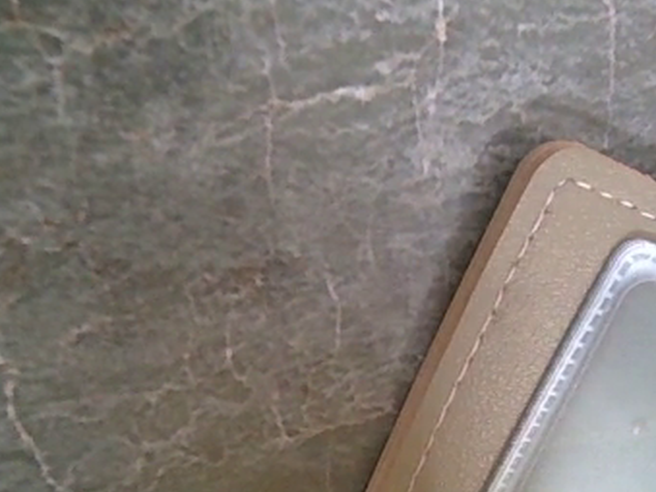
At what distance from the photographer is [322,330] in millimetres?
77

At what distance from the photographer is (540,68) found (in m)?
0.077

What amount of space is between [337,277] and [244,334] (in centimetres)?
1.1

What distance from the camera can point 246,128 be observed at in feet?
0.228

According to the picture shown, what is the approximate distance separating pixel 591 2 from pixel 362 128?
27 mm

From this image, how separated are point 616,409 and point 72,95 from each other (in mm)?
63

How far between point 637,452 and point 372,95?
0.051 m

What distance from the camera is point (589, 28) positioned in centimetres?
7.7

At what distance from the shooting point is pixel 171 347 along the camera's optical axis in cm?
7.3

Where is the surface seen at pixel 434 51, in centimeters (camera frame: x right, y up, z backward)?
(1.0, 1.8, -7.3)

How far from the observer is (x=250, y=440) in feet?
0.257

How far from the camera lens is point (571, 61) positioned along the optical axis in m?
0.078

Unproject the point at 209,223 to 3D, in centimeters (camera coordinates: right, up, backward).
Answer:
(-1.0, 0.2, -7.1)

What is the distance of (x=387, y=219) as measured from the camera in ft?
0.250

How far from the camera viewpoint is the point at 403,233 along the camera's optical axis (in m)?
0.077

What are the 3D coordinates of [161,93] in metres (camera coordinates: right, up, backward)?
(-0.014, 0.012, -0.066)

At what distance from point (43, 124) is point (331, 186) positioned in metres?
0.025

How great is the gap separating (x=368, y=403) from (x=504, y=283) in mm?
20
